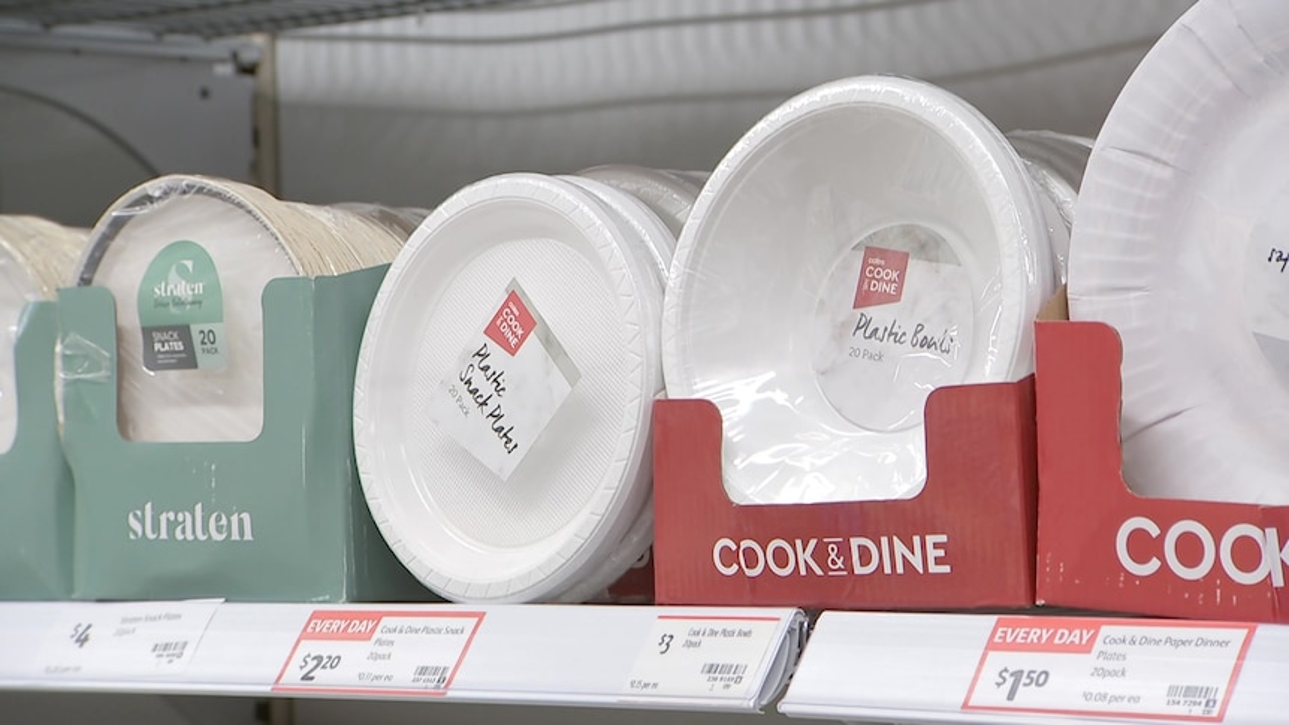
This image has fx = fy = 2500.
Distance, the price tag at (1110,668) to the red cardboard box at (857,535)?
Answer:
about 0.15 m
which of the green cardboard box at (232,486) and the red cardboard box at (857,535) does the camera see from farther away
Answer:
the green cardboard box
Estimate the distance from the camera to the price tag at (1110,668).
Answer:
about 1.04 m
depth from camera for the point at (386,340)
Answer:
about 1.33 m
How far off is the point at (497,346) from whoever took this picture?
Answer:
about 1.28 m
Please report the distance between the lens and the point at (477,426).
Answer:
about 1.28 m
depth of the point at (226,526)
Answer:
about 1.33 m
I want to know how far the green cardboard box at (232,486) is from the point at (497,346).
Answer:
about 0.17 m
